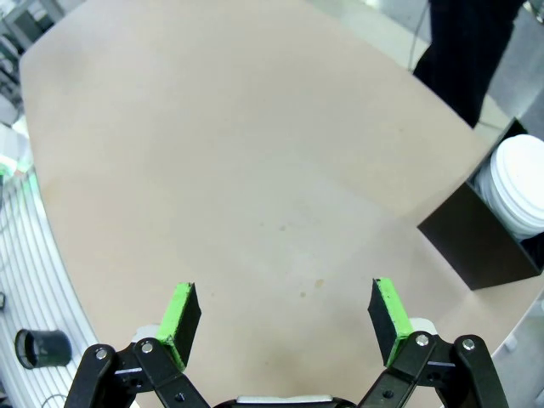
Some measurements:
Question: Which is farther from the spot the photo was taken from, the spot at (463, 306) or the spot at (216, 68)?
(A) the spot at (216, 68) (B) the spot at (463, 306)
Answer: A

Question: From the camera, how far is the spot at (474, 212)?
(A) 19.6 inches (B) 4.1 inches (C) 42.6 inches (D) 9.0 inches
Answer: D

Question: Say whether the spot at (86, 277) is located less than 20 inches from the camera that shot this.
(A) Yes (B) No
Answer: A

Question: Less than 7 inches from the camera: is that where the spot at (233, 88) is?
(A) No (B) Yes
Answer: A

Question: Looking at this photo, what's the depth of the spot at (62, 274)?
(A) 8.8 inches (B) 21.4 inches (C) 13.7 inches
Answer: B

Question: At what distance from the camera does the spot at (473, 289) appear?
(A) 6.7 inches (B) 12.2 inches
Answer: B

